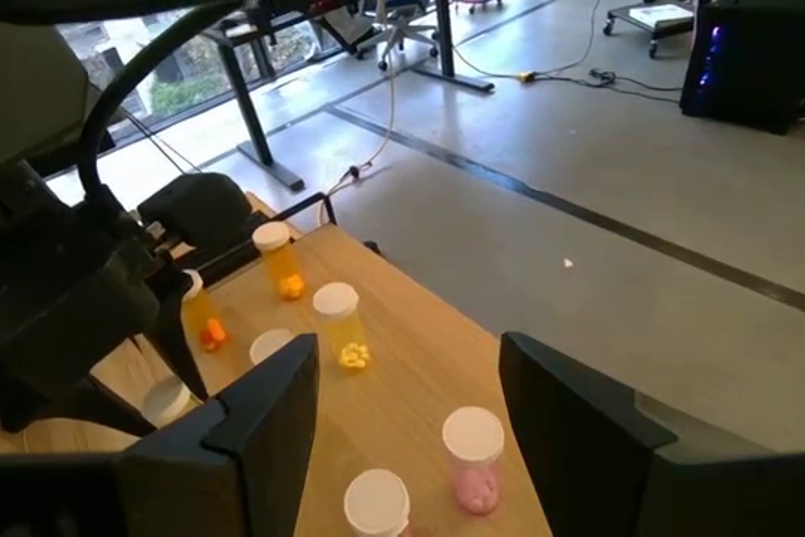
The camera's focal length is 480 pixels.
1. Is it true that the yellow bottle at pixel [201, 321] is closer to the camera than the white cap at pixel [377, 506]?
no
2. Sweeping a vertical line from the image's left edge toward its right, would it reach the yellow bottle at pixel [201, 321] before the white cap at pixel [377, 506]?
yes
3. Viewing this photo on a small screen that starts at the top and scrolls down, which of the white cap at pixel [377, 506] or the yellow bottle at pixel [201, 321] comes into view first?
the yellow bottle
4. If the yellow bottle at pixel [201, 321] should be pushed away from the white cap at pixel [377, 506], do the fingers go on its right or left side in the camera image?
right
